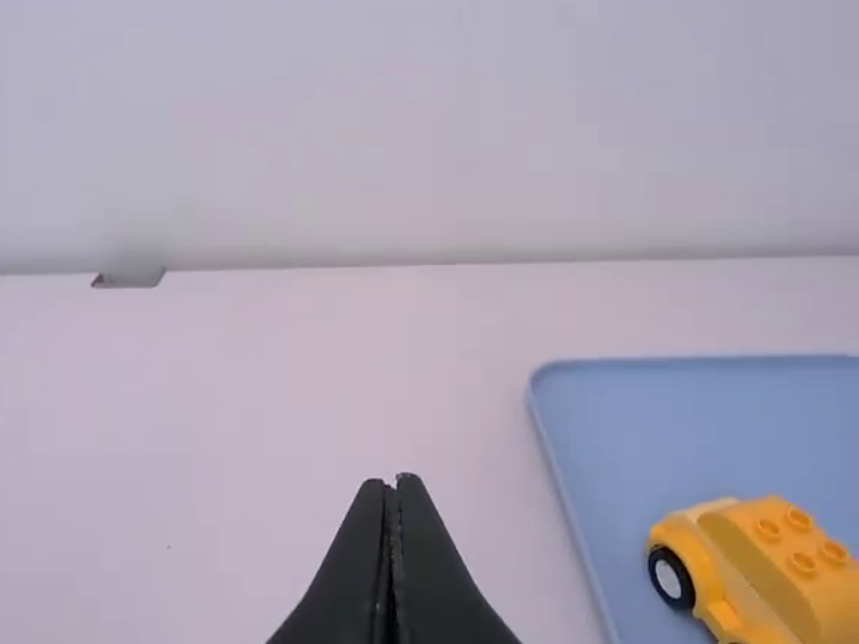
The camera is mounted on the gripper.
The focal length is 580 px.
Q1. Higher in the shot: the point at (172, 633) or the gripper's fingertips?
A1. The gripper's fingertips.

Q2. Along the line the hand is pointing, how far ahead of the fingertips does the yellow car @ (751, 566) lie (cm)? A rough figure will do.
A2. 10 centimeters.

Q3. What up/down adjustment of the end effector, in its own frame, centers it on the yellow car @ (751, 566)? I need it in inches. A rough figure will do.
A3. Down by 5 inches.

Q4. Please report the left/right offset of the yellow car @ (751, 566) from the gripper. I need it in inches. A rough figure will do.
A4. Right by 6 inches.

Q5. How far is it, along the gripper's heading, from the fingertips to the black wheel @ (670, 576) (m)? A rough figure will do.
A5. 0.12 meters.

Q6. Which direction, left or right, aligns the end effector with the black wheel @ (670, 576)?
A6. Right.

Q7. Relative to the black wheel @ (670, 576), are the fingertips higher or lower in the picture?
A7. Higher.

